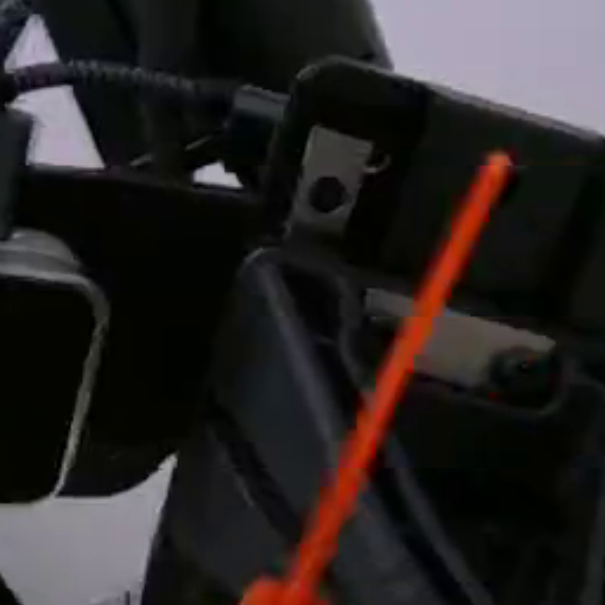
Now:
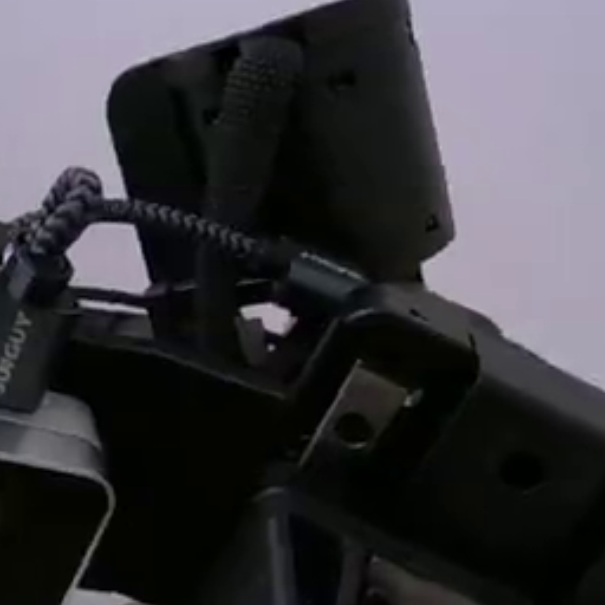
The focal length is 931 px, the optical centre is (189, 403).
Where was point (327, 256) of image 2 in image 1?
moved
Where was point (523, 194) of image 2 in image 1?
hidden
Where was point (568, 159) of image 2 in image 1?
[568, 83]
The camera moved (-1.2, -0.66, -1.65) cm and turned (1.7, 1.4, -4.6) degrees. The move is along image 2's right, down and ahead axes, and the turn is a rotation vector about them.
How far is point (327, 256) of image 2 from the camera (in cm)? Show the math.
In image 1: it moved, so can't triangulate
Depth by eye ≈ 19.3 cm
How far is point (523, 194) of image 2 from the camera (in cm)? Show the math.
In image 1: hidden, so can't triangulate
Depth by eye ≈ 80.9 cm
